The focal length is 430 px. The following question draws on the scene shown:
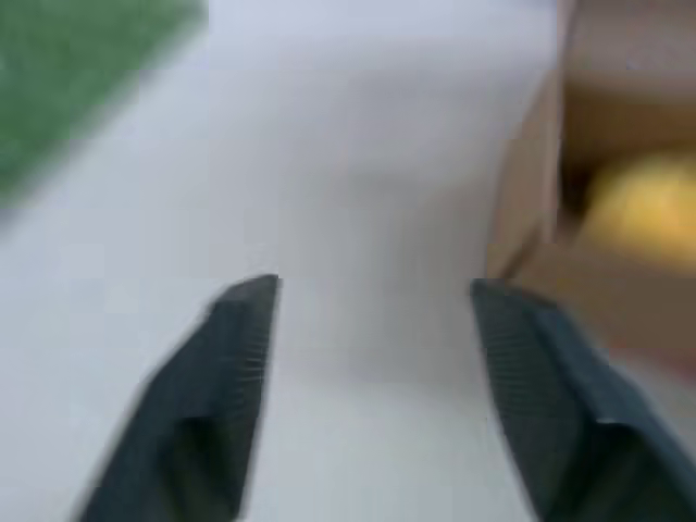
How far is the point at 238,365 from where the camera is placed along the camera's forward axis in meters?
0.065

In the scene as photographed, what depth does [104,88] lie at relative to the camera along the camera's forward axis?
0.917 feet

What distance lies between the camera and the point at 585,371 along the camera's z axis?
6.1cm

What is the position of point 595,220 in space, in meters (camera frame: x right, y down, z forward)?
(0.108, -0.018, 0.185)

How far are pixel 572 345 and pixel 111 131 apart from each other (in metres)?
0.275

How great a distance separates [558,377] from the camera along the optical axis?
6.2 centimetres

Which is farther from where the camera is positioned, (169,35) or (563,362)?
(169,35)

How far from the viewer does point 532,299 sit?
7.5 cm

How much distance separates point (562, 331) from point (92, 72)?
336 mm

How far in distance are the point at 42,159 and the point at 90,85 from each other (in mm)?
69

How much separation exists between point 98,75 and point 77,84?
0.57 inches

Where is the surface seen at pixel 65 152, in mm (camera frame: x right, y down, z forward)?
(-164, -64, 247)

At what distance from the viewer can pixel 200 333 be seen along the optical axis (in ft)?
0.229

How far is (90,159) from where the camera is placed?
244 mm

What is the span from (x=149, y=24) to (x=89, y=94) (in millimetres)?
83

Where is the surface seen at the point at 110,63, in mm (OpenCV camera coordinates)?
(-165, -139, 295)

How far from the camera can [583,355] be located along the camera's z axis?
0.063m

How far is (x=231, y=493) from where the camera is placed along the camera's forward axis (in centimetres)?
6.7
